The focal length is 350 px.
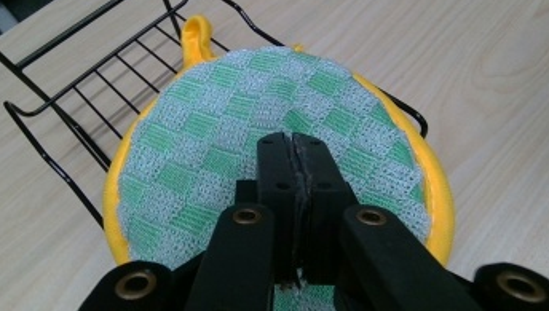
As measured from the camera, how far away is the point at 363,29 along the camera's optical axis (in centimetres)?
26.6

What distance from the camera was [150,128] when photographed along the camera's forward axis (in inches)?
5.87

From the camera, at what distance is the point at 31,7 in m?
1.249

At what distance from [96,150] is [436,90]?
23.6 cm

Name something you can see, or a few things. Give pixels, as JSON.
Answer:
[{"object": "wire basket", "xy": [82, 88]}]

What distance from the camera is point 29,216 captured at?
22.0 centimetres

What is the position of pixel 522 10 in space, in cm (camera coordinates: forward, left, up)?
(26.2, -18.5, 10.9)

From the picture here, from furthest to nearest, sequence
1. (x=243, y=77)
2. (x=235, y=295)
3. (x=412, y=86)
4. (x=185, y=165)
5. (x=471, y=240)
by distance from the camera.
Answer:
(x=412, y=86), (x=471, y=240), (x=243, y=77), (x=185, y=165), (x=235, y=295)

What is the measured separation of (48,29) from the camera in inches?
11.71

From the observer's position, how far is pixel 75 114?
254 mm

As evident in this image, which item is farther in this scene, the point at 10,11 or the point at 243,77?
the point at 10,11

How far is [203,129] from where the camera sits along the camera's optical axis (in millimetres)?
145

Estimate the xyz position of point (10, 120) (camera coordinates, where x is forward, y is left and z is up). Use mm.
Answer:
(257, 205, 27)

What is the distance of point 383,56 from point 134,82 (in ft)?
0.619

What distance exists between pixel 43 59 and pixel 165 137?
21.7 centimetres

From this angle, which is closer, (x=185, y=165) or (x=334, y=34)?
(x=185, y=165)

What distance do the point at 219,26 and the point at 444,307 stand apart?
0.273m

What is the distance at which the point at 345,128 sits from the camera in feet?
0.455
